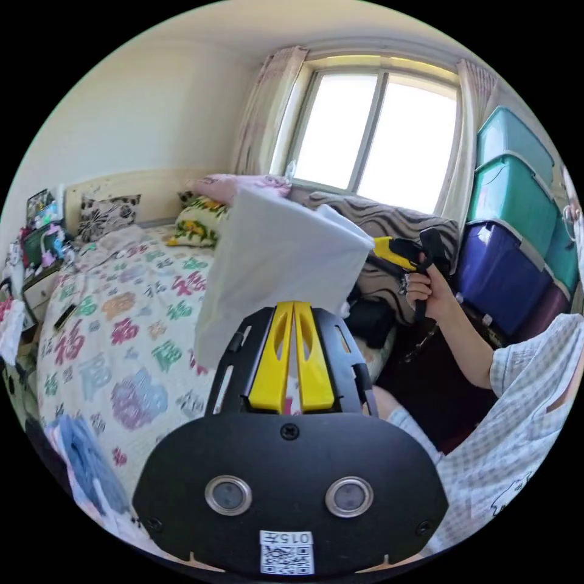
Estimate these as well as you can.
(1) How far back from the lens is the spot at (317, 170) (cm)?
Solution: 168.4 centimeters
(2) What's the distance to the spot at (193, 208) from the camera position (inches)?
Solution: 54.8 inches
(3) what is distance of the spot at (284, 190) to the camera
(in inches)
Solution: 60.2 inches
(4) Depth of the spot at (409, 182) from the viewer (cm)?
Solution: 116.3 centimeters
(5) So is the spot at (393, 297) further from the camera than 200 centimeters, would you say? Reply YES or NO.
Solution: NO
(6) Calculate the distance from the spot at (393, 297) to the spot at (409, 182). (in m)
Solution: 1.159 meters
